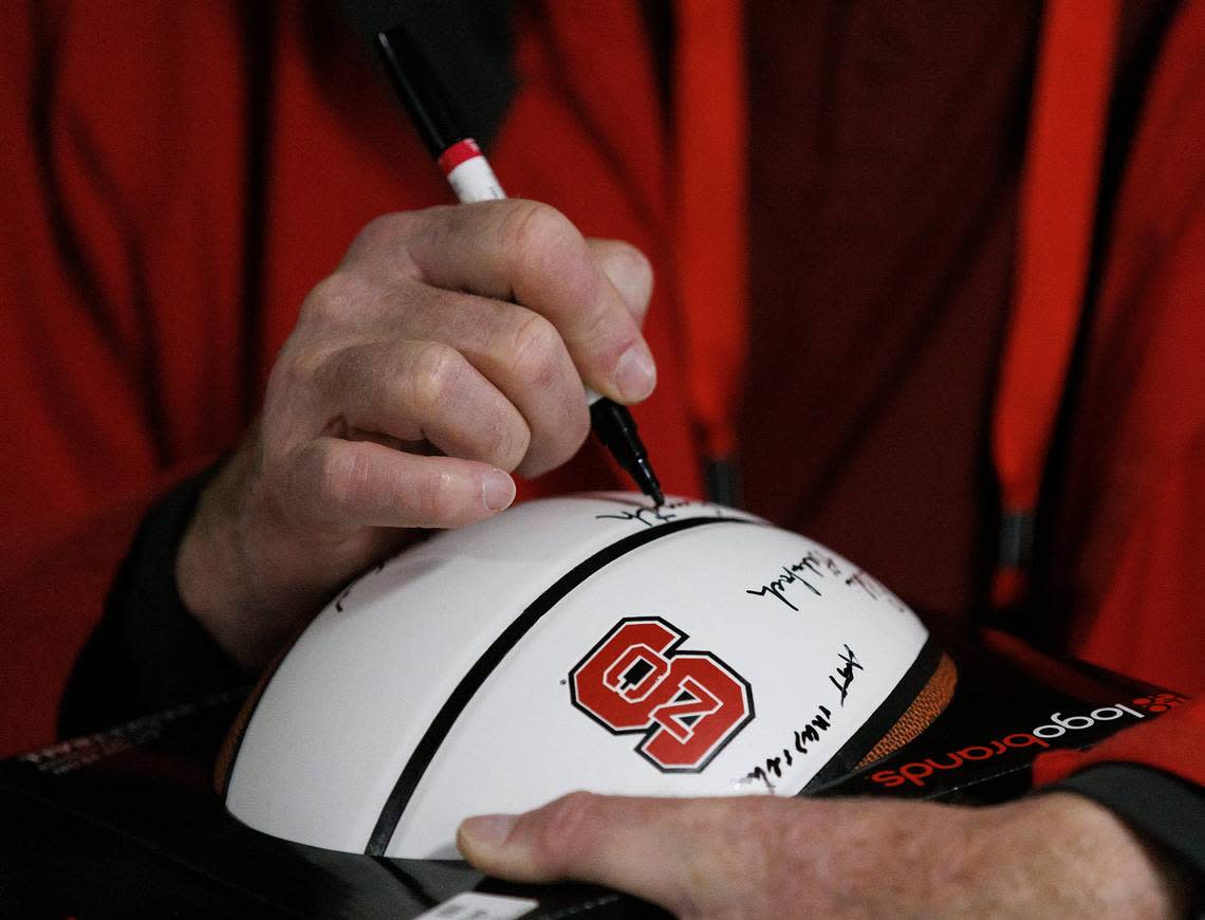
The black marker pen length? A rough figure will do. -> 0.17 m.
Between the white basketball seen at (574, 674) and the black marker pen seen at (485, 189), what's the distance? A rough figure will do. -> 0.17 m.
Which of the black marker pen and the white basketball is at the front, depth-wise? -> The white basketball.
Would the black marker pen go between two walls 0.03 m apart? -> Yep.
